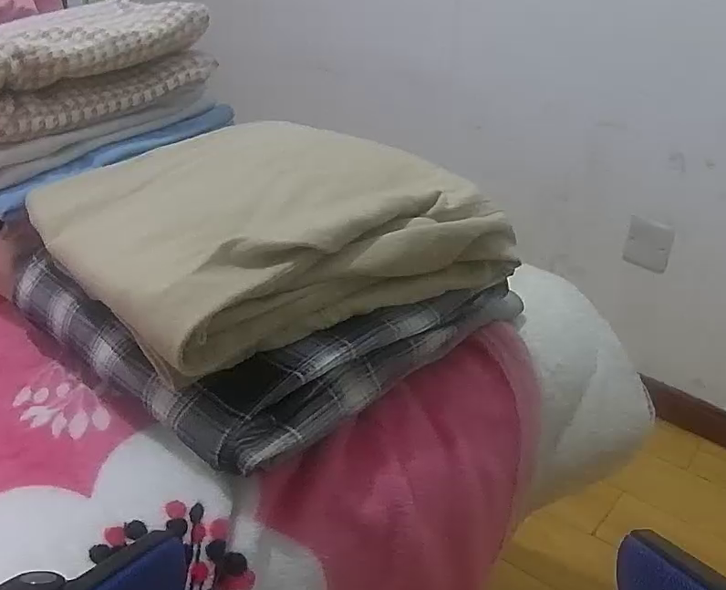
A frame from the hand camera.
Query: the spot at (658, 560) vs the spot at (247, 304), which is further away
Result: the spot at (247, 304)
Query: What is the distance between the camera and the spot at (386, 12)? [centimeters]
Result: about 138 cm
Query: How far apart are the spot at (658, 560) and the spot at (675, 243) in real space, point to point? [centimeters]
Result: about 115 cm
